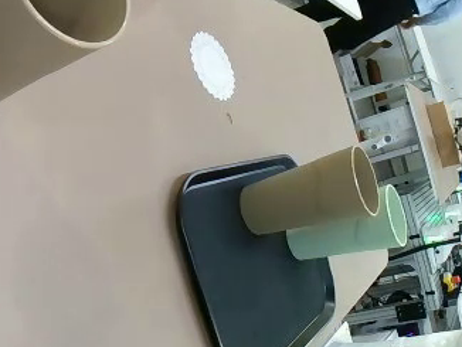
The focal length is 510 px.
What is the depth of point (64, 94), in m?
0.416
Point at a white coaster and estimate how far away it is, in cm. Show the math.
Location: (211, 67)
Opposite edges: (198, 33), (227, 101)
Apparent size = √((227 − 198)² + (101 − 33)²) = 74 px
Real size ≈ 10.1 cm
Distance = focal length × real size / apparent size = 510 × 10.1 / 74 = 69.6 cm
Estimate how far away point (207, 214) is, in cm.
57.0
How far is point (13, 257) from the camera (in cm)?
34.1
